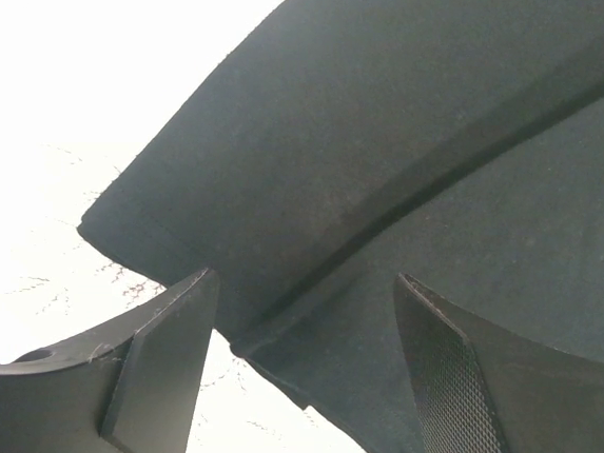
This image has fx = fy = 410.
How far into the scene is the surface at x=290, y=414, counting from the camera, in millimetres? Depth: 198 millimetres.
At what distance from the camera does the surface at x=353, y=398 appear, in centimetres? Its depth is about 19.1 centimetres.
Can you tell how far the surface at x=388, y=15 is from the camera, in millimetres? About 166 millimetres.
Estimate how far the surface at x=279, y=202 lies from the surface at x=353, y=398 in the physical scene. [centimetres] Approximately 9.8 centimetres.
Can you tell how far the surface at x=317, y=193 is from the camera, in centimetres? The camera is 17.6 centimetres from the surface at x=317, y=193.
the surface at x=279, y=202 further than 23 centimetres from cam no
